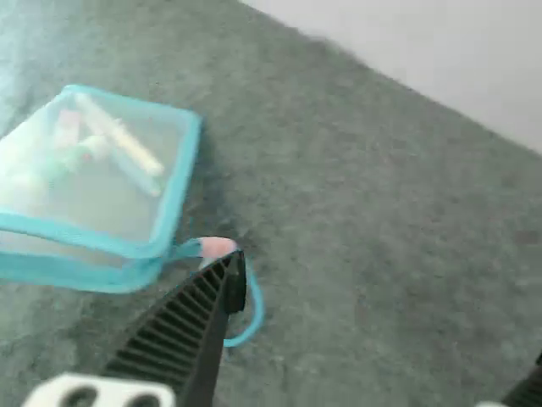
Out of the point at 281,201 and the point at 210,20, the one further from the camera is the point at 210,20.
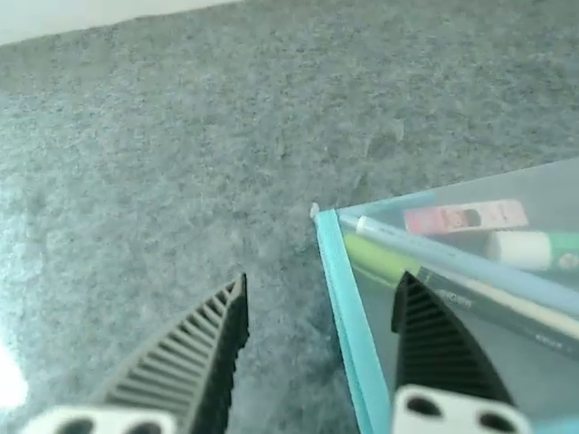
Out of the point at 140,17 and the point at 262,198, the one further from the camera is the point at 140,17.
